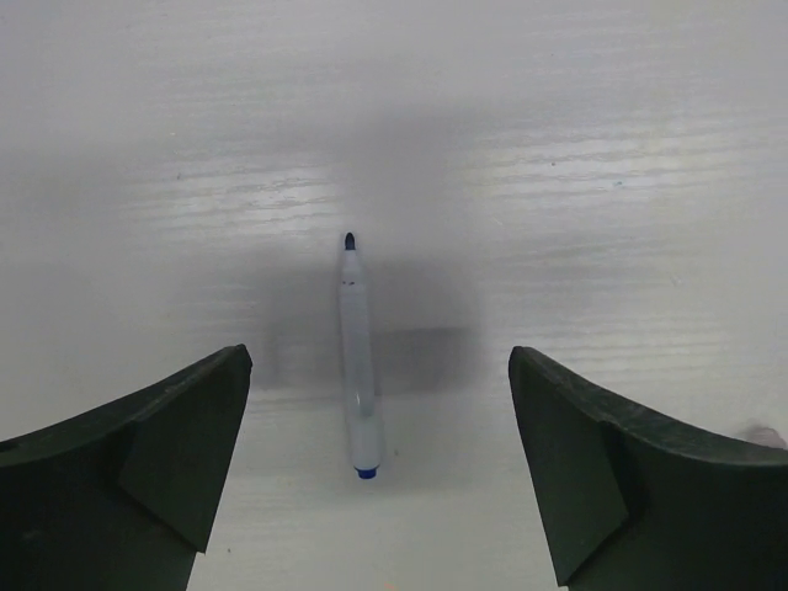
The camera depth at the white pen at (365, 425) is 18 cm.
